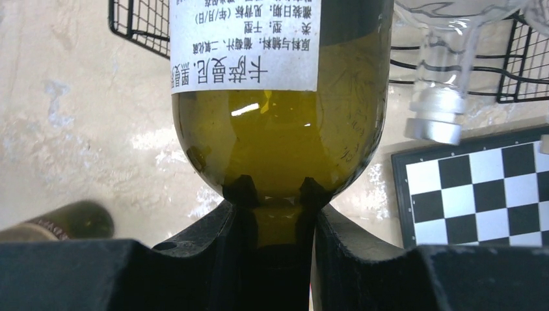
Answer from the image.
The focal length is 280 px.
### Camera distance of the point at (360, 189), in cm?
Close to 34.7 cm.

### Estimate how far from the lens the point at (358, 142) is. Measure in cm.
Around 8.9 cm.

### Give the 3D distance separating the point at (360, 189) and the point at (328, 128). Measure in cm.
Best guess: 28.5 cm.

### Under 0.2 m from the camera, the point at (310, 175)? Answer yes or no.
yes

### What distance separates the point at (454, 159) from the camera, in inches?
Roughly 12.5 in.

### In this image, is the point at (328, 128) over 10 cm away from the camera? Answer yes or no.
no

